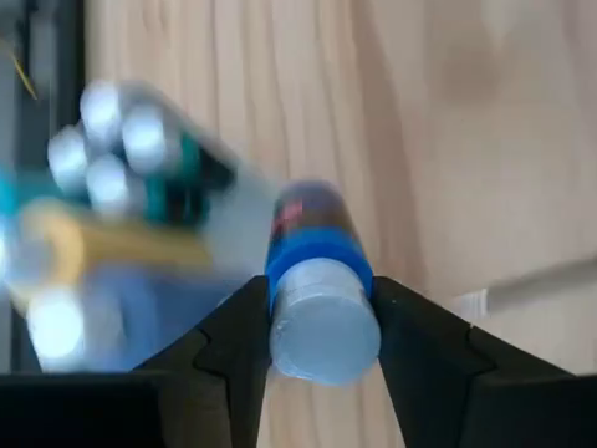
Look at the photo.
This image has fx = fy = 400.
Question: How far apart are the surface at (241, 95) and the surface at (240, 410) in real space, point to point? Roughly is fine.
Answer: 12 inches

Question: How far apart are the surface at (347, 147) and the surface at (489, 70) in real space, point to point? Roughly is fine.
Answer: 4 inches

Question: How far apart are the surface at (442, 55) and the surface at (239, 366) in real space, point to point? Roughly is fine.
Answer: 11 inches

Question: From the camera, how far is the surface at (347, 147)? Roughly is fine.
Answer: 12 inches

Question: Camera distance of the surface at (442, 55)? Roughly is fine.
Answer: 11 inches

